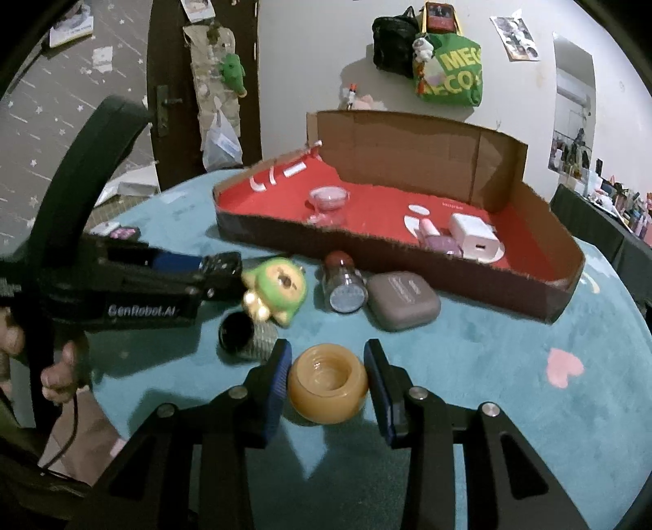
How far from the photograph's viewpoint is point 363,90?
41.17 inches

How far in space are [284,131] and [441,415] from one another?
1.68 m

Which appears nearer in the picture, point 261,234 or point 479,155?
point 261,234

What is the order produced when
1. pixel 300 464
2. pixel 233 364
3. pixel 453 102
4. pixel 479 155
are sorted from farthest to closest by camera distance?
pixel 453 102 → pixel 479 155 → pixel 233 364 → pixel 300 464

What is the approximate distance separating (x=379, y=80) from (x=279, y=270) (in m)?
1.37

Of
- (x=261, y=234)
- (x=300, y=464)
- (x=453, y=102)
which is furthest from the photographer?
(x=453, y=102)

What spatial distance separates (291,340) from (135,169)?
1064mm

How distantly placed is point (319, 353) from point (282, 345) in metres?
0.02

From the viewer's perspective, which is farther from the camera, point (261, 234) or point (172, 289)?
point (261, 234)

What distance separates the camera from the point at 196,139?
100.0cm

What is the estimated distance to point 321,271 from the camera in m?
0.22

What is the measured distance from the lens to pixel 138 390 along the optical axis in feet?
0.39

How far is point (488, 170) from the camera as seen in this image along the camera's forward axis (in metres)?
0.31

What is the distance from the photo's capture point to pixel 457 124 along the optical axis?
295mm

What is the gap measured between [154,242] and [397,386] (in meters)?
0.34

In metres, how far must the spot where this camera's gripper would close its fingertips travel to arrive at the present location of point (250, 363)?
0.05

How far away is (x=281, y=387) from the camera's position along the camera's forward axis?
0.292 feet

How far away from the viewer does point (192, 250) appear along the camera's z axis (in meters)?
0.26

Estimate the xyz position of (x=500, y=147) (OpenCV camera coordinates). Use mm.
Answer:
(274, -214, 281)

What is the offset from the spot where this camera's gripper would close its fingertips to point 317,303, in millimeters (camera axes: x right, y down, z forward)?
(-8, -21, 59)

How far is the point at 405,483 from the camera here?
0.284 feet

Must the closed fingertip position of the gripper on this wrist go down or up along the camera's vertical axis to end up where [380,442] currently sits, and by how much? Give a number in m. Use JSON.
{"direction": "down", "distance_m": 0.044}

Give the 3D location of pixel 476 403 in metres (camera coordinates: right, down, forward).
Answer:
(0.089, 0.072, 0.117)

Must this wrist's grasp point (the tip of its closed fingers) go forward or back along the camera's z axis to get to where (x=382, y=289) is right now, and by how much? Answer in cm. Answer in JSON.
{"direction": "forward", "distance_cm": 4.4}

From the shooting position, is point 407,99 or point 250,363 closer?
point 250,363

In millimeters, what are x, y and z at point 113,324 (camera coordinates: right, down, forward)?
(-90, 17, 76)
